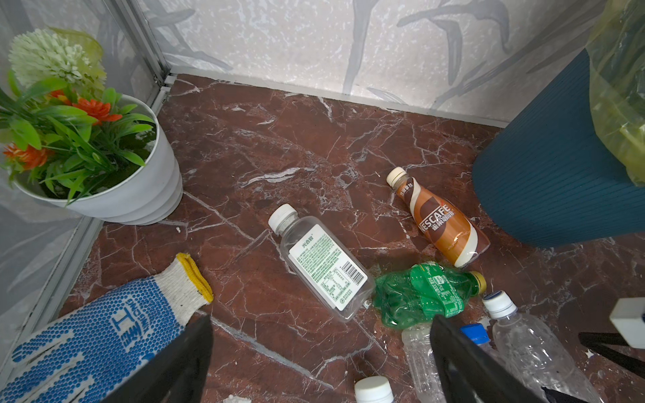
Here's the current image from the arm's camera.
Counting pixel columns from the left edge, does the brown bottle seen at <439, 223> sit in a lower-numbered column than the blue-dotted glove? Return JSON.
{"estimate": "no"}

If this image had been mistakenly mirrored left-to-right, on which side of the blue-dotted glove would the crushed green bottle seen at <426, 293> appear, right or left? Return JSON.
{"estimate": "left"}

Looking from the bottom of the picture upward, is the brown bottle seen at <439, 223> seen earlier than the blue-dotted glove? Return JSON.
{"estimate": "no"}

